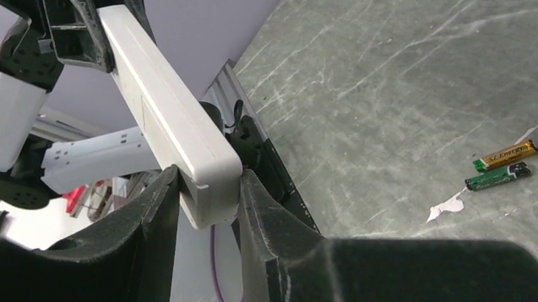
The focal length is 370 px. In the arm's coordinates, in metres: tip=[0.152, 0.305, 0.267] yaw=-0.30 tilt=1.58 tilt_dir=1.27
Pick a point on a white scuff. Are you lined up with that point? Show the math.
White scuff: pixel (452, 205)
Where the gripper would land, going straight down: (209, 175)
Gap right in the image ≈ -0.007 m (measured parallel to the ground, though from here the point appears right of the landing spot)
Gap up in the image ≈ 0.072 m (measured parallel to the ground, though from here the point appears below the landing spot)
Image right, in the arm's axes = (cos(yaw), sin(yaw)) = (cos(-0.30), sin(-0.30)) = (0.955, -0.296)
Image up, in the arm's axes = (-sin(yaw), cos(yaw)) = (0.296, 0.955)
Move = gap right × image right + gap up × image up = -0.007 × (0.955, -0.296) + 0.072 × (0.296, 0.955) = (0.015, 0.071) m
Target = tip + move = (0.152, 0.305) + (0.015, 0.071) = (0.167, 0.376) m
Length of the move = √(0.015² + 0.071²) = 0.073 m
Lined up (within 0.02 m)? 0.073 ≥ 0.02, so no
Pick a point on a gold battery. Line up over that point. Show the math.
Gold battery: pixel (511, 154)
Where the gripper would land, going straight down: (209, 175)
Gap right in the image ≈ 0.052 m
Gap up in the image ≈ 0.087 m
Image right, in the arm's axes = (cos(yaw), sin(yaw)) = (cos(-0.30), sin(-0.30)) = (0.955, -0.296)
Image up, in the arm's axes = (-sin(yaw), cos(yaw)) = (0.296, 0.955)
Move = gap right × image right + gap up × image up = 0.052 × (0.955, -0.296) + 0.087 × (0.296, 0.955) = (0.075, 0.068) m
Target = tip + move = (0.152, 0.305) + (0.075, 0.068) = (0.227, 0.373) m
Length of the move = √(0.075² + 0.068²) = 0.101 m
Lined up before the move (within 0.02 m)? 0.101 ≥ 0.02, so no
